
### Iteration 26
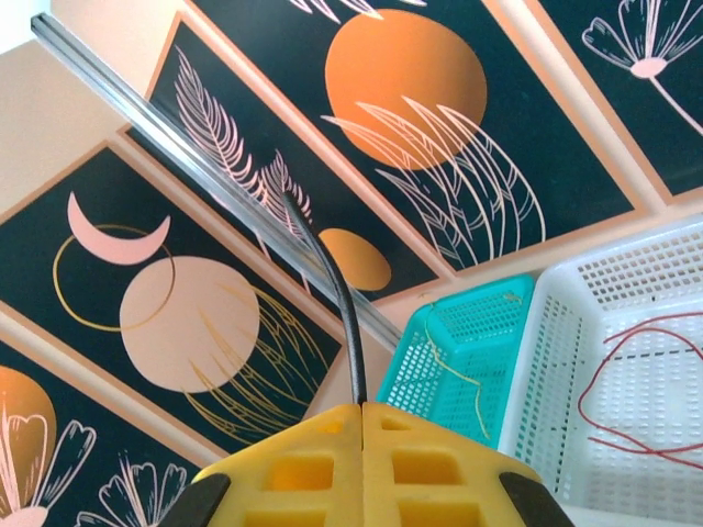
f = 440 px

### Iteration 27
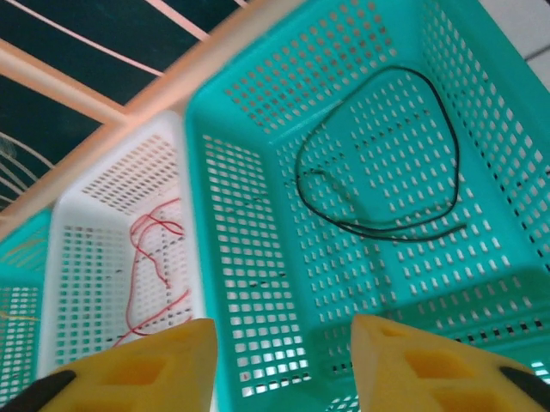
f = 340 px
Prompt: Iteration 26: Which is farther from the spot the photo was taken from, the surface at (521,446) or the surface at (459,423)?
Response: the surface at (459,423)

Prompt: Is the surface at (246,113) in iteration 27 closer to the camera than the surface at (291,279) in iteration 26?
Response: yep


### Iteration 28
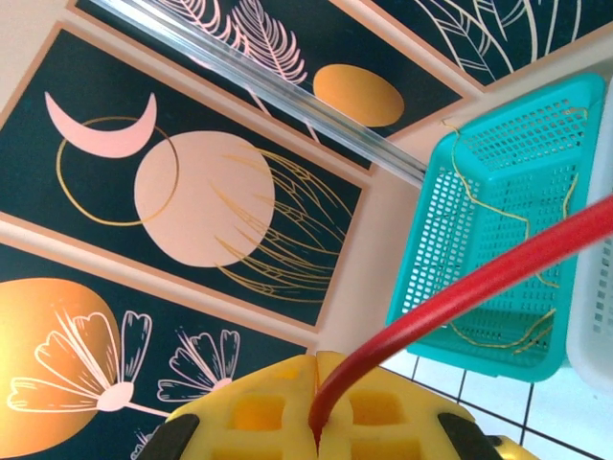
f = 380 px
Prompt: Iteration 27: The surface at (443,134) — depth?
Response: around 30.3 centimeters

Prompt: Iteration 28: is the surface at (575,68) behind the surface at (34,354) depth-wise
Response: nope

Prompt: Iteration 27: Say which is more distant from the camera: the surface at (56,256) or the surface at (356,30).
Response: the surface at (56,256)

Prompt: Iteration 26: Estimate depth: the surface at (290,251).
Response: around 93.4 centimeters

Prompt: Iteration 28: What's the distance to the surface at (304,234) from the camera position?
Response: around 76.0 centimeters

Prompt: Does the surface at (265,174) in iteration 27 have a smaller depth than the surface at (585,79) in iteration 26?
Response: yep

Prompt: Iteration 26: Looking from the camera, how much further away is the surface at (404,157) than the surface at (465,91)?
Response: around 11.4 centimeters

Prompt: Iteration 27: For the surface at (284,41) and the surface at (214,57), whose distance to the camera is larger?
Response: the surface at (214,57)

